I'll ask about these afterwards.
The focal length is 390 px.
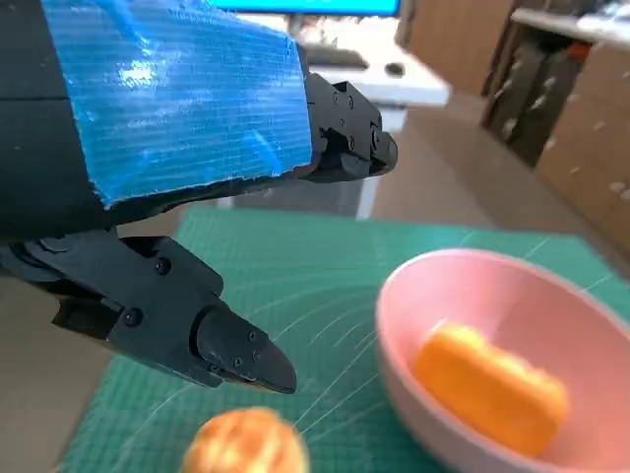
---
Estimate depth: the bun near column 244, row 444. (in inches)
9.2 inches
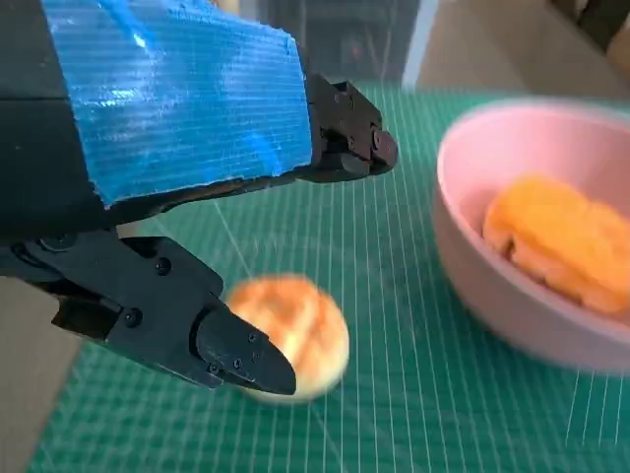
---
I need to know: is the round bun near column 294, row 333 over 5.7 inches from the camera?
Yes
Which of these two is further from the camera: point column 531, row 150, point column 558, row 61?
Point column 558, row 61
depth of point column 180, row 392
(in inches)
8.9 inches
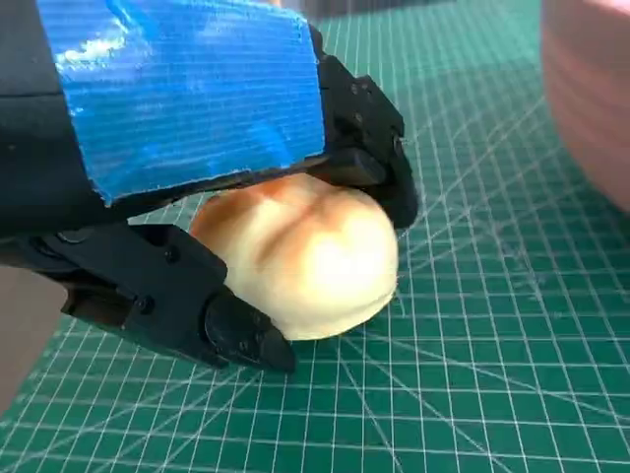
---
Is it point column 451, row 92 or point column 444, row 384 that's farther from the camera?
Point column 451, row 92
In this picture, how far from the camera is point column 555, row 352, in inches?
5.1 inches
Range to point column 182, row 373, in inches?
5.9 inches
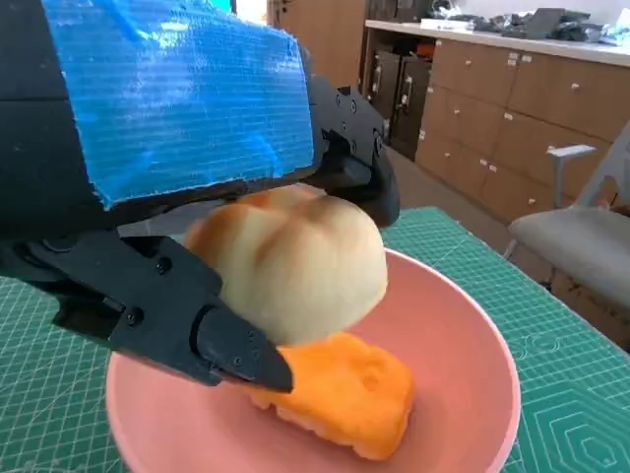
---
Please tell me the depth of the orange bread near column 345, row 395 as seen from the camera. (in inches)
8.2 inches
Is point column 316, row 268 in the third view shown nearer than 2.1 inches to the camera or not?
No
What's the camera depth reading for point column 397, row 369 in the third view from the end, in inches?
9.5 inches
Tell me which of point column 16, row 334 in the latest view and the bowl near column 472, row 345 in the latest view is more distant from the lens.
Point column 16, row 334 in the latest view
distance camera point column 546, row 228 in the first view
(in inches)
73.7 inches
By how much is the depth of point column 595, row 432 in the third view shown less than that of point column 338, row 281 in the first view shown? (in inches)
13.1 inches
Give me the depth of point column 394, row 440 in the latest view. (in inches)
7.8 inches
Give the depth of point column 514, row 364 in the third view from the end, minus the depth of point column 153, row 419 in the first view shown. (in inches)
-1.6 inches
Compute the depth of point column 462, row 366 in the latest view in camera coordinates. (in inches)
8.7 inches
